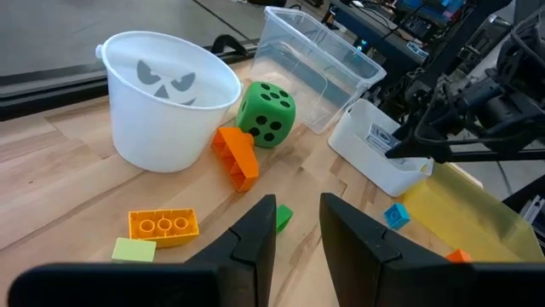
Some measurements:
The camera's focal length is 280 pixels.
camera distance the spot at (x=219, y=176) minus the spot at (x=347, y=267) (cm): 30.2
nearer the camera, the spot at (x=393, y=244) or the spot at (x=17, y=105): spot at (x=393, y=244)
the spot at (x=393, y=244) to the spot at (x=17, y=105) straight line (cm): 40.4
